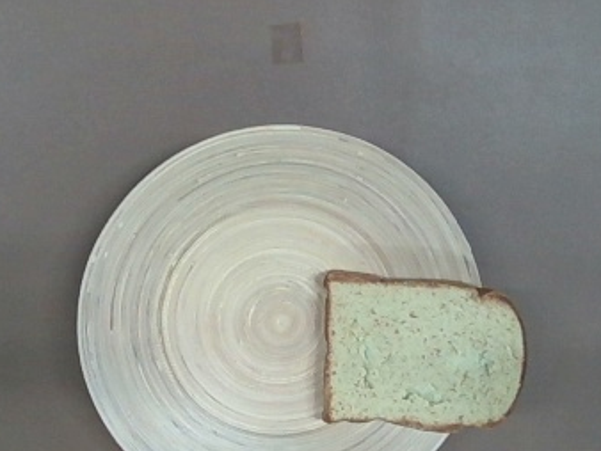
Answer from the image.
Question: I'd like the distance from the camera to the spot at pixel [100, 75].
Options: 50.9 cm | 11.8 cm | 24.5 cm
Answer: 50.9 cm

Question: Compute the depth of the spot at pixel [320, 126] in camera coordinates.
Options: 38.0 cm | 75.1 cm | 53.4 cm | 27.0 cm
Answer: 53.4 cm

Question: Tell me how far into the scene the spot at pixel [146, 228] sits, measured from the camera.
Options: 49.6 cm | 103.0 cm
Answer: 49.6 cm

